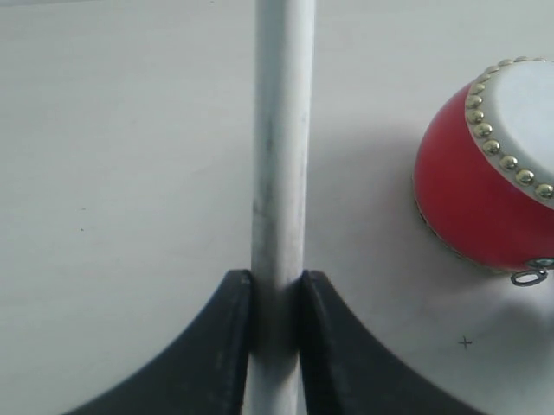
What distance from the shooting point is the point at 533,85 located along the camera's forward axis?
0.262 metres

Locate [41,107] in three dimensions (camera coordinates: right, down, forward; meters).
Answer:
(-0.185, -0.063, 0.339)

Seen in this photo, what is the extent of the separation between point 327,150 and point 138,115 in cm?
15.7

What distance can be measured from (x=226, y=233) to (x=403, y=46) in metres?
0.273

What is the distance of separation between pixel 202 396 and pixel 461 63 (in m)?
0.446

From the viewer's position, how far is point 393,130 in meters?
0.374

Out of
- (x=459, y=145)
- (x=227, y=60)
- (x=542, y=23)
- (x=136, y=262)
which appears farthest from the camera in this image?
(x=542, y=23)

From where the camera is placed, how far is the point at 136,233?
29.6cm

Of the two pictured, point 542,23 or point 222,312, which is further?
point 542,23

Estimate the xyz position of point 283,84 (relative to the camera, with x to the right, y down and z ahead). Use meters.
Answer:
(0.002, -0.025, 0.103)

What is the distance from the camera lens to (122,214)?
30.2 cm

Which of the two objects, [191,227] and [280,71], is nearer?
[280,71]

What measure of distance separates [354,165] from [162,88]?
17.5 centimetres

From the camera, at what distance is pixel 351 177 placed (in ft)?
1.126

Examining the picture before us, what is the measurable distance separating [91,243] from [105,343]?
67 millimetres

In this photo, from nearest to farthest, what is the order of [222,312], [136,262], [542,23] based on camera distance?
[222,312]
[136,262]
[542,23]

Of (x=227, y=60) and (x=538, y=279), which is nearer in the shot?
(x=538, y=279)

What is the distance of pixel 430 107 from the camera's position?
0.394 meters

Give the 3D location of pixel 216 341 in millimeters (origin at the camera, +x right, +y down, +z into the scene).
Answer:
(-11, 29, 80)

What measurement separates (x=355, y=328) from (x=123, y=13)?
405 mm

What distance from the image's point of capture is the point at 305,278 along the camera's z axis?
0.109m

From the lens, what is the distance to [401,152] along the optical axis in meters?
0.363

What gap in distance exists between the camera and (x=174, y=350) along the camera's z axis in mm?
77
